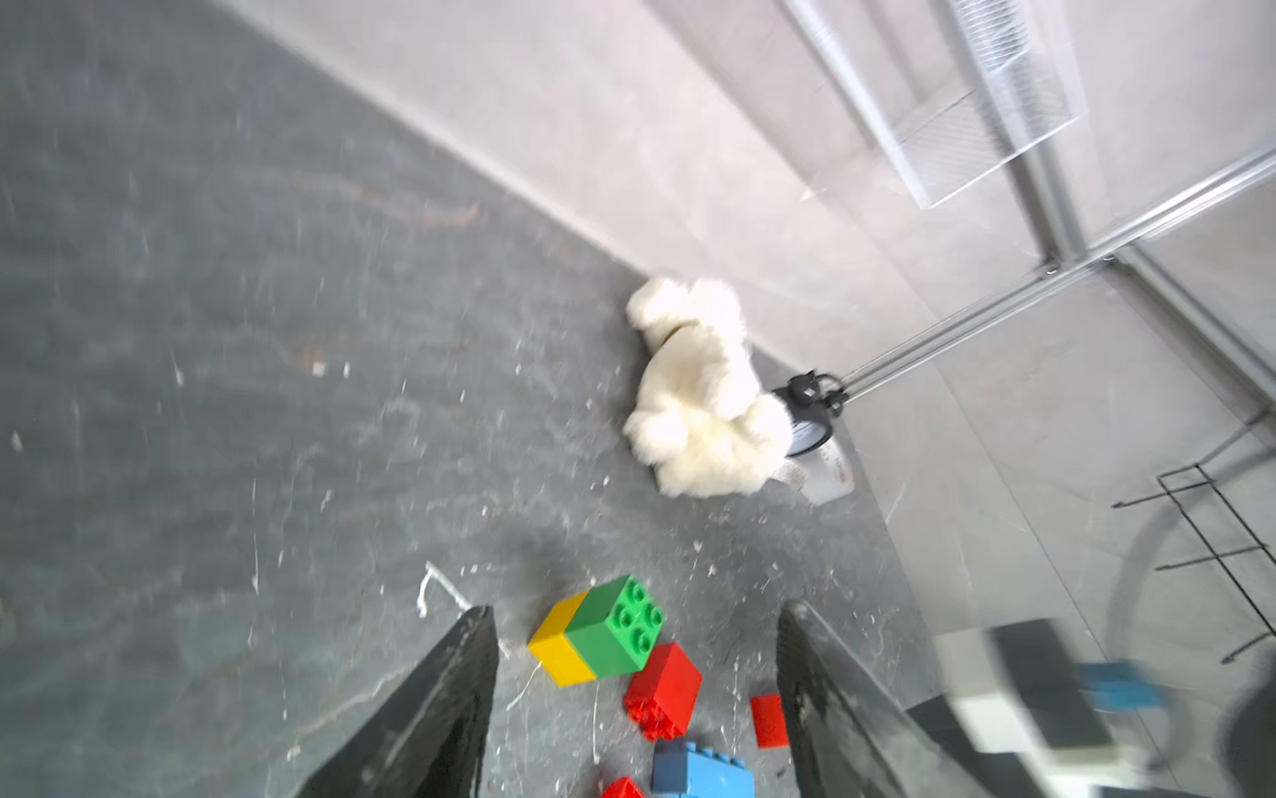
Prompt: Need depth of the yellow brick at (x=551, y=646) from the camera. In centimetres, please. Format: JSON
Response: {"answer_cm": 26.1}

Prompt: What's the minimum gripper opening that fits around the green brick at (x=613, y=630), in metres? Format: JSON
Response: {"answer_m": 0.048}

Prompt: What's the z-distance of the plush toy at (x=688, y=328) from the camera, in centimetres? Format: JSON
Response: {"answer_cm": 44.9}

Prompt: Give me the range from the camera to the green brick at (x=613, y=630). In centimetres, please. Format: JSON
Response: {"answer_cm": 23.2}

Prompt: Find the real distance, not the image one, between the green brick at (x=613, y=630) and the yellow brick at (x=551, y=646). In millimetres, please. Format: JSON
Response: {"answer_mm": 54}

